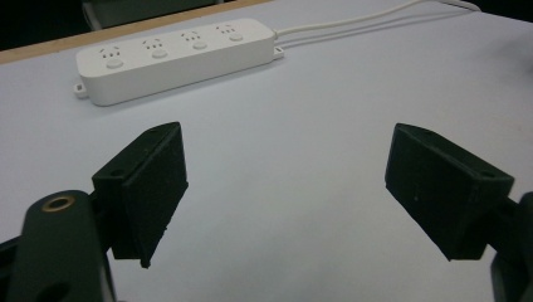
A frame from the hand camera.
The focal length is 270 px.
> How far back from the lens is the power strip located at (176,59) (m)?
0.264
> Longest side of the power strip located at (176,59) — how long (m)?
0.196
